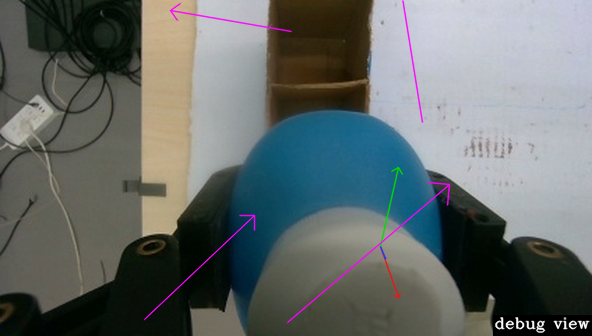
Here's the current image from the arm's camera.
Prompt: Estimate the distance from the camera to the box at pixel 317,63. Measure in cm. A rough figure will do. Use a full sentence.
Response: In camera coordinates, the box at pixel 317,63 has a depth of 45 cm.

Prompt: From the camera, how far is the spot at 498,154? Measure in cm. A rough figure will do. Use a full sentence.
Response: The camera's distance to the spot at 498,154 comes out to 45 cm.

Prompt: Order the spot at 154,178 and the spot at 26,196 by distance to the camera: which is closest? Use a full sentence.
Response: Of the spot at 154,178 and the spot at 26,196, the one in front from the camera's view is the spot at 154,178.

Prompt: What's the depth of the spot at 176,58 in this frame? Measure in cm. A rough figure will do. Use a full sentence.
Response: The spot at 176,58 is at a depth of 48 cm.

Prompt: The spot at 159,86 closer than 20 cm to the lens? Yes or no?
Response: no

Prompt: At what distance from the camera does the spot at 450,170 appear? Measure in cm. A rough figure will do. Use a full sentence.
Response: The range from the camera to the spot at 450,170 is 46 cm.

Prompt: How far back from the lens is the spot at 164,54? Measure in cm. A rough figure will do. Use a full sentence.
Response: In camera coordinates, the spot at 164,54 has a depth of 48 cm.

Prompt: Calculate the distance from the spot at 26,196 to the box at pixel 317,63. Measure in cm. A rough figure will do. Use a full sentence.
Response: As the crow flies, the spot at 26,196 to the box at pixel 317,63 is 145 cm.

